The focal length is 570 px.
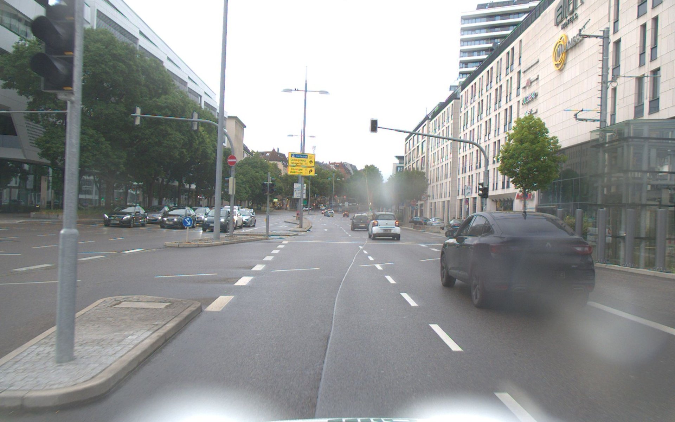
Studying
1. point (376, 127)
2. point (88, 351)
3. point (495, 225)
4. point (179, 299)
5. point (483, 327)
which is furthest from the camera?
point (376, 127)

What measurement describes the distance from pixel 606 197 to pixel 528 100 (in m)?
41.8

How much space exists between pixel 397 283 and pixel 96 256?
33.6ft

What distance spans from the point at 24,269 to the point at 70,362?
10.4 metres

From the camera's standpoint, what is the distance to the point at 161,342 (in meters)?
6.37

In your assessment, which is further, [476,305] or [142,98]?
[142,98]

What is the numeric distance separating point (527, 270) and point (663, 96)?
107 ft

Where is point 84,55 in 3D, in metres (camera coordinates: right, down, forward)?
(-2.39, -1.34, 5.24)

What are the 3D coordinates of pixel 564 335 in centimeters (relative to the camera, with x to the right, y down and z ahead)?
(298, 164, 766)

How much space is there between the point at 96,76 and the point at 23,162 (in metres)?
17.5

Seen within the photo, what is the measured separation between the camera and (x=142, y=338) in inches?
253

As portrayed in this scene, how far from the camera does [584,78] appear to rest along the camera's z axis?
46165 mm

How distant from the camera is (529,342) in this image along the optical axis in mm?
7138

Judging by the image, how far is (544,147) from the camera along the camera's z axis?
35106 mm

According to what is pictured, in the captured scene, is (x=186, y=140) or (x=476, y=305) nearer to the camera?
(x=476, y=305)

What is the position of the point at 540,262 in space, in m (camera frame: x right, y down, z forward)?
(2.87, 0.75, 8.25)

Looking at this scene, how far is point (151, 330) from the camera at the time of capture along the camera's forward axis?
6.95m

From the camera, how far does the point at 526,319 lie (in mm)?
8550

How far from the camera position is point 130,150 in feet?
195

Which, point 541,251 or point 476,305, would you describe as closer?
point 541,251

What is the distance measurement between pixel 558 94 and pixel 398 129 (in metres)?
25.8

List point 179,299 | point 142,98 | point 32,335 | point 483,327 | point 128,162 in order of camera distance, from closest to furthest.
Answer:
point 32,335 < point 483,327 < point 179,299 < point 142,98 < point 128,162

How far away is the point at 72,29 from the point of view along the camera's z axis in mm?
4952
